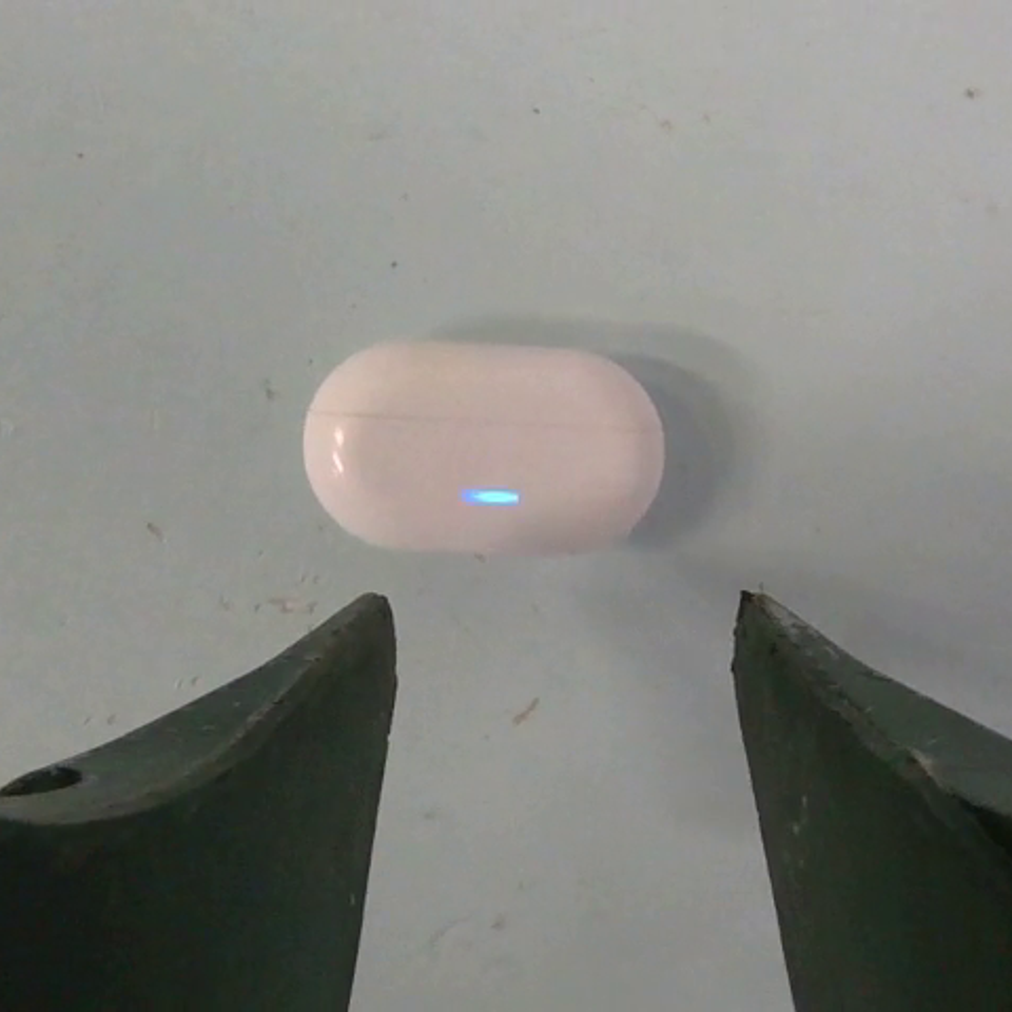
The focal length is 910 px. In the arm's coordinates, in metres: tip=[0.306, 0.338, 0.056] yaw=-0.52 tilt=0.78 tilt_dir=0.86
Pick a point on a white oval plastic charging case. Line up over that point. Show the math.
White oval plastic charging case: pixel (481, 443)
Spot straight below the gripper: (528, 567)
Error right in the image ≈ -0.012 m
Error up in the image ≈ 0.028 m
Image right, in the arm's axes = (cos(yaw), sin(yaw)) = (cos(-0.52), sin(-0.52)) = (0.868, -0.497)
Image up, in the arm's axes = (-sin(yaw), cos(yaw)) = (0.497, 0.868)
Move = error right · image right + error up · image up = -0.012 · (0.868, -0.497) + 0.028 · (0.497, 0.868) = (0.003, 0.030) m
New position = tip + move = (0.306, 0.338) + (0.003, 0.030) = (0.309, 0.368) m
Length of the move = √(0.003² + 0.030²) = 0.030 m
Lined up before the move (within 0.02 m)? 0.030 ≥ 0.02, so no
